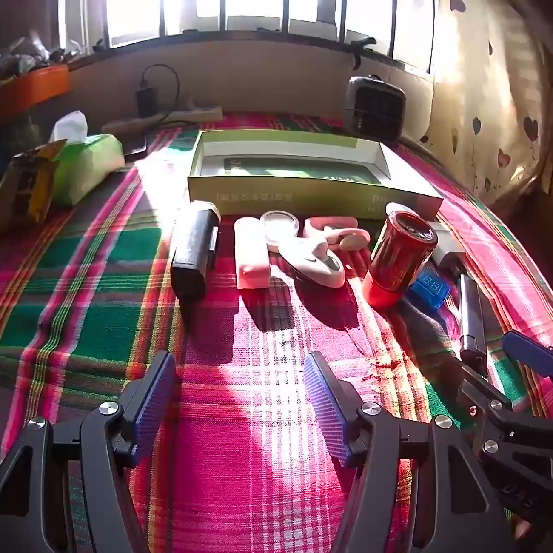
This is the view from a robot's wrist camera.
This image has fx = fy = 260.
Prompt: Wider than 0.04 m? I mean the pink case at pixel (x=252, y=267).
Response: no

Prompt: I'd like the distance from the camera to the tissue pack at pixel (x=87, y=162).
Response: around 0.227 m

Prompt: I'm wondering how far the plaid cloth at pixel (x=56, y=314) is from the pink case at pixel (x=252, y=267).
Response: around 0.131 m

